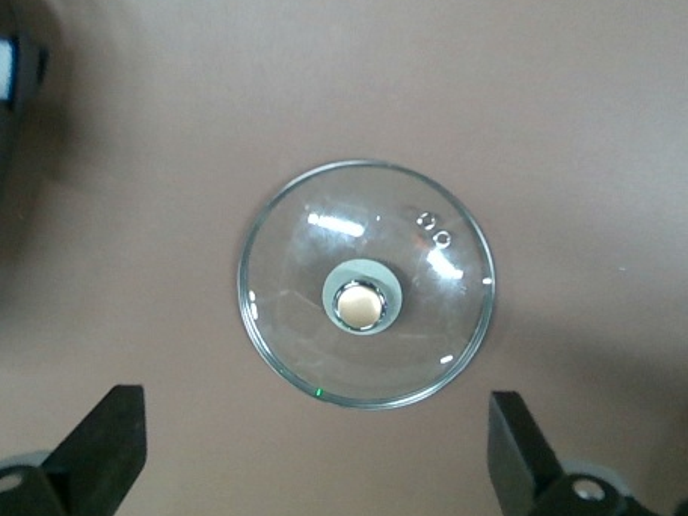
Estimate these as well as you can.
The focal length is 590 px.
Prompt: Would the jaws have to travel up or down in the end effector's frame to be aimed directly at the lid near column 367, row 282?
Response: down

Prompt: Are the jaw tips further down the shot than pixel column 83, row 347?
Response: yes

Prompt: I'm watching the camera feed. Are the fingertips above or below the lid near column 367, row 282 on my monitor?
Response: below

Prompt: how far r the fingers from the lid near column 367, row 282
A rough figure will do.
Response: 34 centimeters

